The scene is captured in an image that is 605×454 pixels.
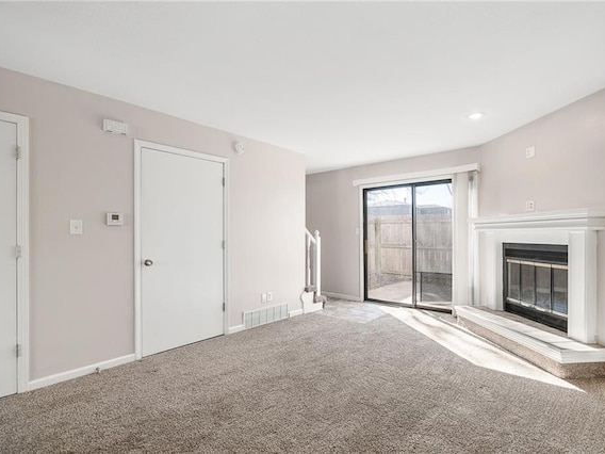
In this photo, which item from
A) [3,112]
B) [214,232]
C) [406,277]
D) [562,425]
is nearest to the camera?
[562,425]

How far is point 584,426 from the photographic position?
6.52 feet

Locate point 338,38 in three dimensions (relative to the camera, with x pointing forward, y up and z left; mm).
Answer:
(2084, 1177, -226)

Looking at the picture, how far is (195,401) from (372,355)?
1.66 m

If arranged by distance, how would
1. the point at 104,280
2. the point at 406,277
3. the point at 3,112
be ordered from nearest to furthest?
the point at 3,112
the point at 104,280
the point at 406,277

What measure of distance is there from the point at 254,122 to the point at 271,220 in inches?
55.3

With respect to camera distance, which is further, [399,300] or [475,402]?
[399,300]

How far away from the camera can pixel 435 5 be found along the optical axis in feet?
5.78

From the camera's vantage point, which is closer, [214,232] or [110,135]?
[110,135]

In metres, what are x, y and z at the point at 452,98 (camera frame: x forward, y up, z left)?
(3.00, 1.17, -1.37)

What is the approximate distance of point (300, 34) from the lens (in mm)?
2046

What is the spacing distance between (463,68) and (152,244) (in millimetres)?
3139

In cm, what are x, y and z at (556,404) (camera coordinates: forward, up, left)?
(225, -123, -176)

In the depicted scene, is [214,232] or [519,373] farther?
[214,232]

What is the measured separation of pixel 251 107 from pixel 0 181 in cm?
204

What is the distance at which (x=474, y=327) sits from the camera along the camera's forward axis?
3870 millimetres

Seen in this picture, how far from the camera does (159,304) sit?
3401 millimetres

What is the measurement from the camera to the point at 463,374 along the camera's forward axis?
9.01ft

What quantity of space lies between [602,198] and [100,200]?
4313 millimetres

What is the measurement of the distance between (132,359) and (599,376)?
4022mm

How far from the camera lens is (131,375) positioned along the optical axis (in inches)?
112

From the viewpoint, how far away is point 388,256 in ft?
18.8

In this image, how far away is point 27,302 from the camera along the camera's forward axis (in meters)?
2.59
